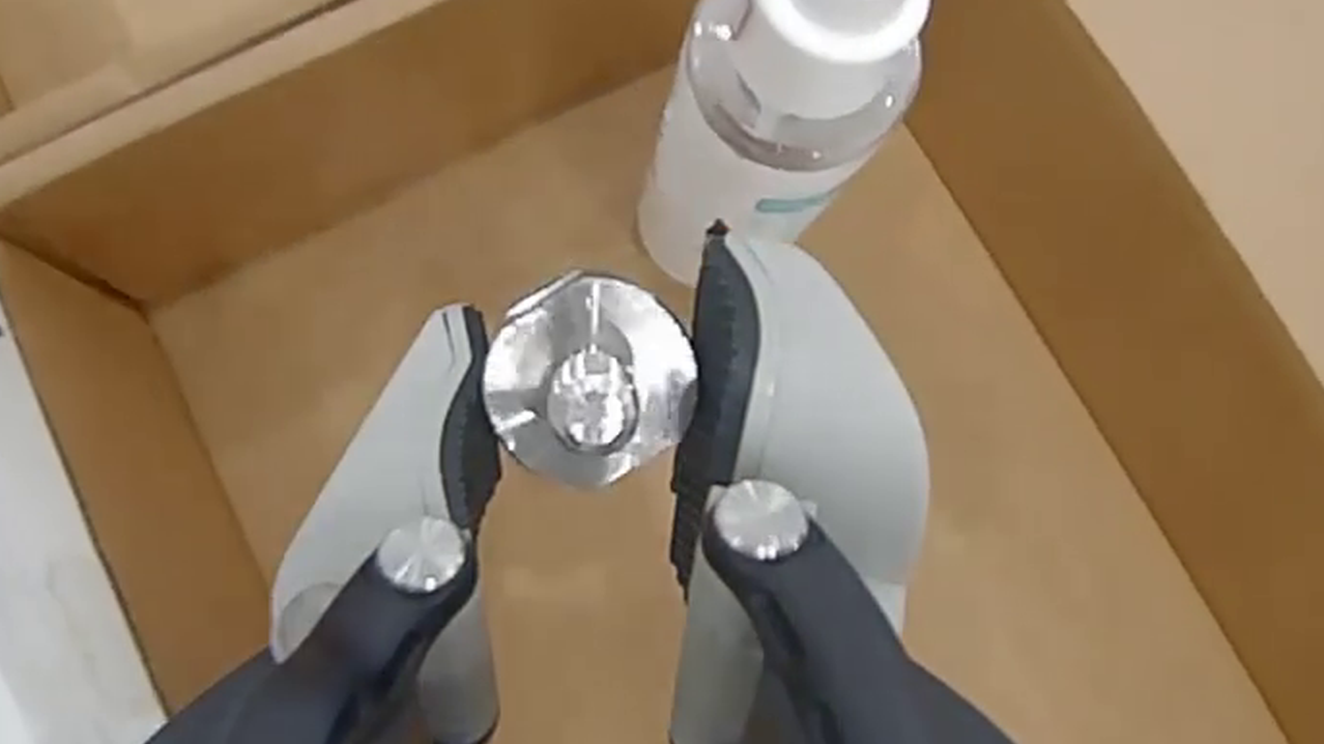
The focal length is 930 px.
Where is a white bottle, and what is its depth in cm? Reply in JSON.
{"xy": [797, 76], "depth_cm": 13.7}
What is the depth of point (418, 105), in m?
0.214
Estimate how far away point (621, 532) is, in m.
0.226
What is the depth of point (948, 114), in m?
0.237
